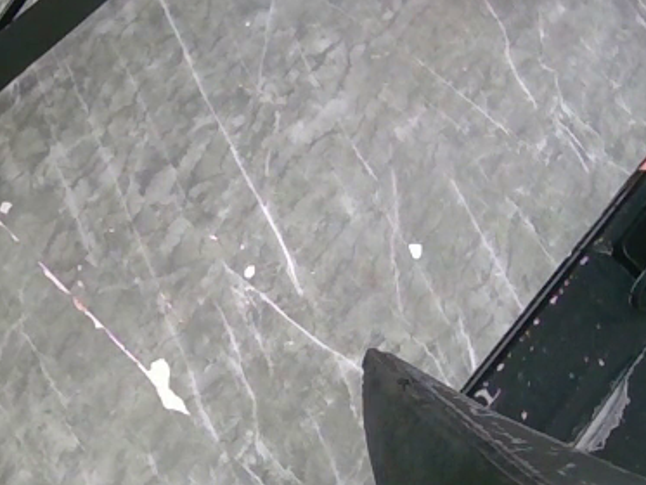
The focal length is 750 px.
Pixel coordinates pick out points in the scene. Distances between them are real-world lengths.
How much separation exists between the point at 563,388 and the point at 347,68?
0.240m

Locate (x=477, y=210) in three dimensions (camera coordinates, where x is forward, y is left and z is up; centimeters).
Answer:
(50.1, -9.4, 1.9)

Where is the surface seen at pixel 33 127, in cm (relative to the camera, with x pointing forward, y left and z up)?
(41.6, 16.8, 6.8)

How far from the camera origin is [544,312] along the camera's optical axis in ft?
1.605

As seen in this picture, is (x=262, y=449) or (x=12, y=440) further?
(x=262, y=449)

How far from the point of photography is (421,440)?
0.116 meters

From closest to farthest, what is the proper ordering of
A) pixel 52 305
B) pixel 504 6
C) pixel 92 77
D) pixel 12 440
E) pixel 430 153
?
pixel 12 440 < pixel 52 305 < pixel 92 77 < pixel 430 153 < pixel 504 6

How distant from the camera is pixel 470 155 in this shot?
51.6 cm

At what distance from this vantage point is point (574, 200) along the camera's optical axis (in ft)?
1.743

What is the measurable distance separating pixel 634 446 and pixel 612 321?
7.6 cm

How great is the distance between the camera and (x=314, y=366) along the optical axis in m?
0.424

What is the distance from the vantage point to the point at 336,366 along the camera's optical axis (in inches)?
16.87

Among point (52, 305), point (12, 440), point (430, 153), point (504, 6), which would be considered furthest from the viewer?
point (504, 6)

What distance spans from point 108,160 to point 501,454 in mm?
369

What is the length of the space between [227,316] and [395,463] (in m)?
0.295

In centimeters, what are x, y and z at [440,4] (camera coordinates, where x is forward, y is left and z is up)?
(55.7, -7.9, 16.6)

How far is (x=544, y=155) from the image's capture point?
0.537 metres

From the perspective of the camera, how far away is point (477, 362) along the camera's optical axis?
46.1cm

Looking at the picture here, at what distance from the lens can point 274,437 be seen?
40.1cm

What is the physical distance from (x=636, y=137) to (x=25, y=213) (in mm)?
419

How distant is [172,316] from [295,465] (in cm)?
10.4

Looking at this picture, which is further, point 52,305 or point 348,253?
point 348,253

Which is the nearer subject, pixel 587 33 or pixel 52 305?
pixel 52 305
